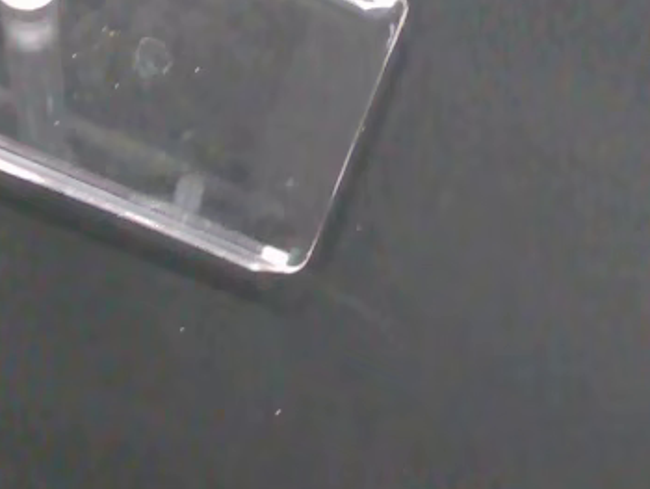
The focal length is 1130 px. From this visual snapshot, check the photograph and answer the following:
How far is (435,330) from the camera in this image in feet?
1.03

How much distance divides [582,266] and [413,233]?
0.170 feet

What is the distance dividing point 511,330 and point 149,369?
0.329ft

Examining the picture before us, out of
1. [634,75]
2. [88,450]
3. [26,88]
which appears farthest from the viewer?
[634,75]

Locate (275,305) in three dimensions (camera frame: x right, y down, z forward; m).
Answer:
(-0.013, 0.017, 0.309)

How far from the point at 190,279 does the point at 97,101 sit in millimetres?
56

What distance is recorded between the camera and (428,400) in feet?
1.01

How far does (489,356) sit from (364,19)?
0.351 feet

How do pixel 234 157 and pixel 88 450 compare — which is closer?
pixel 88 450

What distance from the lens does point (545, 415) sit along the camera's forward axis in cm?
31.4

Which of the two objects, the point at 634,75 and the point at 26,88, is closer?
the point at 26,88

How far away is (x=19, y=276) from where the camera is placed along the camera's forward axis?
0.980 feet

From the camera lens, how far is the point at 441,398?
1.016 feet

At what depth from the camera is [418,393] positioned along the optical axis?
1.013 feet

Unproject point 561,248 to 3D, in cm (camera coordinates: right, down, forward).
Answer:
(7.0, 0.1, 33.1)

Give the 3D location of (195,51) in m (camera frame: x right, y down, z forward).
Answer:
(-0.037, -0.055, 0.325)

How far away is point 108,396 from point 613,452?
138mm

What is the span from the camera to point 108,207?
0.31 metres

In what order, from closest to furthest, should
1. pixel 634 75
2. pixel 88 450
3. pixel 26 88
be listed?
pixel 88 450, pixel 26 88, pixel 634 75

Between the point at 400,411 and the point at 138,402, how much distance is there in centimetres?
6.9

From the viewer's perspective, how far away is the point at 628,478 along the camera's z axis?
1.026 ft

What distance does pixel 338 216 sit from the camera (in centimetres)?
32.0

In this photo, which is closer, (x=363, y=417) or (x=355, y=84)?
(x=363, y=417)
